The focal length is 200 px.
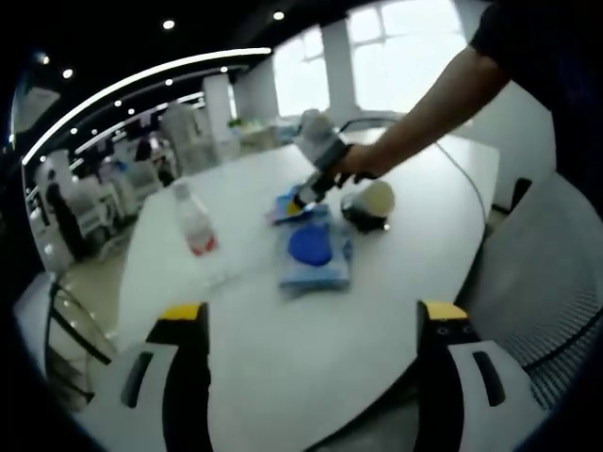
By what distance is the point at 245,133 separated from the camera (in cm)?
314.0

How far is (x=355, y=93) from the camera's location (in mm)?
2615

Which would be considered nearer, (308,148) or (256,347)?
(256,347)

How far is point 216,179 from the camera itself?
2.773ft

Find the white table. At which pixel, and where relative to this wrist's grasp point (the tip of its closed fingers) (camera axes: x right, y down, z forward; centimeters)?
(283, 358), offset (-2.8, 10.8, 6.8)

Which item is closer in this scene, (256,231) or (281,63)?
(256,231)

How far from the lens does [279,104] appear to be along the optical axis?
425.2 centimetres

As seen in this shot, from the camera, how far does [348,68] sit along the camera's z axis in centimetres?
243.5

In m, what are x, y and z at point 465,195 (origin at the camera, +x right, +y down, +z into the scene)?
(0.469, -0.080, 0.463)

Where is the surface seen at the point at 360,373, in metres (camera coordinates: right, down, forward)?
(0.055, 0.164, 0.165)

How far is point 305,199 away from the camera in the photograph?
13.45 inches

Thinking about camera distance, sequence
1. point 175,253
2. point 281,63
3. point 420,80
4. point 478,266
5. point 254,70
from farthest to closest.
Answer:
point 254,70
point 281,63
point 420,80
point 175,253
point 478,266

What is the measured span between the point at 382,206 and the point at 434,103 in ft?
0.72

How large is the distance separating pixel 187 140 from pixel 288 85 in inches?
111.00

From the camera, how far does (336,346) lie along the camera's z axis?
0.657ft

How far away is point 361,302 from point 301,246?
145 millimetres

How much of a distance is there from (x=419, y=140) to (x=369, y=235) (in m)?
0.20

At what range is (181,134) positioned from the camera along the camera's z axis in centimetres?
198.2

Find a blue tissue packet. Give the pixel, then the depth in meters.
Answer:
(285,201), 0.405 meters

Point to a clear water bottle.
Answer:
(195,226)
